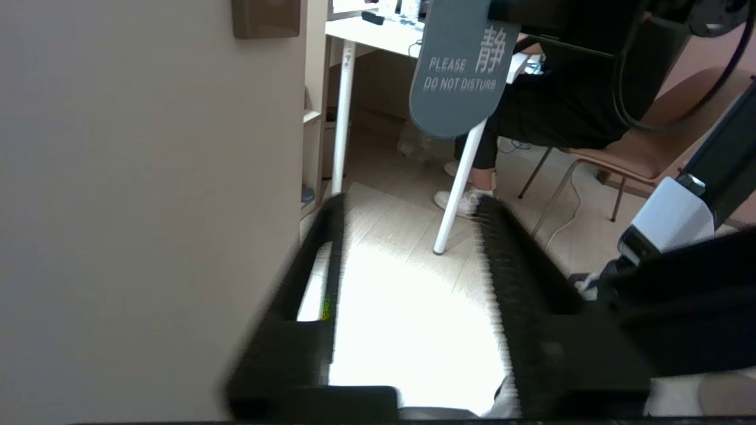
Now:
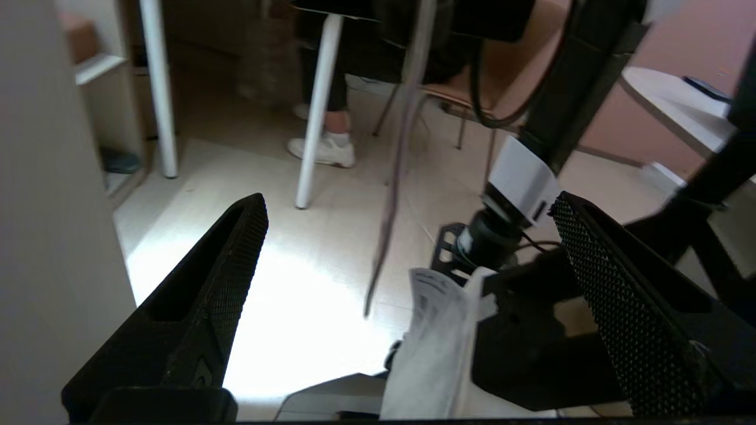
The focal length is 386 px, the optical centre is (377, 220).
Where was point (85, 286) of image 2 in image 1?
[276, 262]
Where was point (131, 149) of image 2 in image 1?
[310, 184]
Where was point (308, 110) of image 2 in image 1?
[457, 166]
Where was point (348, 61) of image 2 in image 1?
[501, 124]
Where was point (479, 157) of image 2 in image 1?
hidden
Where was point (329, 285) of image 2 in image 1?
[454, 329]
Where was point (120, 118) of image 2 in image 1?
[308, 159]
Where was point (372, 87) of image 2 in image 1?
[523, 153]
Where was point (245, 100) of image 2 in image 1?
[403, 155]
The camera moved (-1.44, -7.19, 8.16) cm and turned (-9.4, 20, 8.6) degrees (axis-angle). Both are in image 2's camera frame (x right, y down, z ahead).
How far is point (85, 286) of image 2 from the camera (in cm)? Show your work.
Match in image 1: (276, 262)
Lens distortion: small
Corrected for the turn = (276, 262) rotated by (9.4, -20, -8.6) degrees = (116, 228)
Parallax in y = 228 - 286 = -58 px
Pixels from centre = 228 - 220 = 8 px
Depth = (focal length * move down - pixels from centre * move ahead) / parallax = (386 * (-7.19) - 8 * 8.16) / (-58) = (-2775.34 - 65.28) / (-58) = -2840.62 / (-58) = 49.0 cm
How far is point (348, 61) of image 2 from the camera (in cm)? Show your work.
Match in image 1: (501, 124)
Lens distortion: small
Corrected for the turn = (501, 124) rotated by (9.4, -20, -8.6) degrees = (345, 51)
Parallax in y = 51 - 61 = -10 px
Pixels from centre = 51 - 220 = -169 px
Depth = (focal length * move down - pixels from centre * move ahead) / parallax = (386 * (-7.19) - (-169) * 8.16) / (-10) = (-2775.34 - (-1379.04)) / (-10) = -1396.3 / (-10) = 139.6 cm
